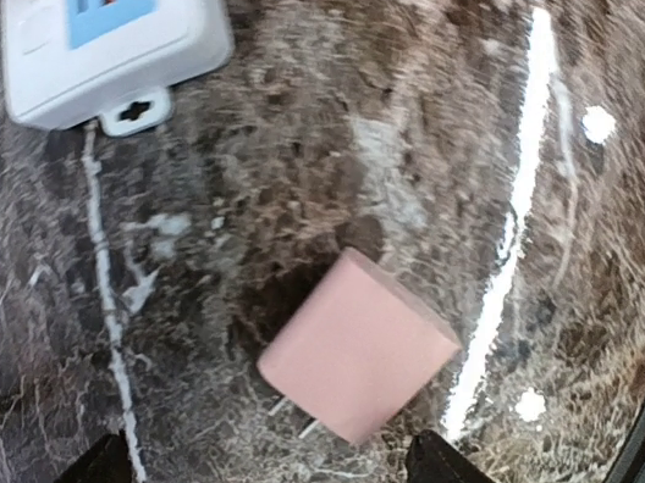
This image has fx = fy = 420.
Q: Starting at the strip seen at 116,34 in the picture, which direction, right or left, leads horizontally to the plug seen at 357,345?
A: Right.
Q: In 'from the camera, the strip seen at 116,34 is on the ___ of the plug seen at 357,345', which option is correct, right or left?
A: Left.
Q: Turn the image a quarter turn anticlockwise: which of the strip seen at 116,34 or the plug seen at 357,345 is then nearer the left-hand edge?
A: The strip.
